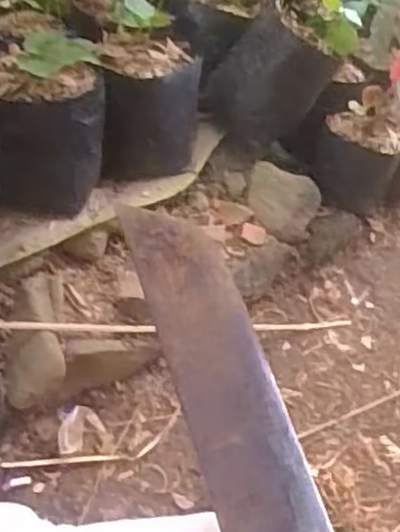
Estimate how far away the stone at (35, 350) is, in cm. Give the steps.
Opposite edges: (37, 273), (36, 407)
Real size ≈ 16.6 cm
Size in the image = √((37 - 36)² + (407 - 273)²) = 134 px
Focal length ≈ 680 px
Depth = focal length × real size / size in the image = 680 × 16.6 / 134 = 84.2 cm
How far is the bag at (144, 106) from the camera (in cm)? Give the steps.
Opposite edges: (150, 35), (150, 180)
Real size ≈ 20.7 cm
Size in the image = 180 - 35 = 145 px
Depth = focal length × real size / size in the image = 680 × 20.7 / 145 = 97.1 cm
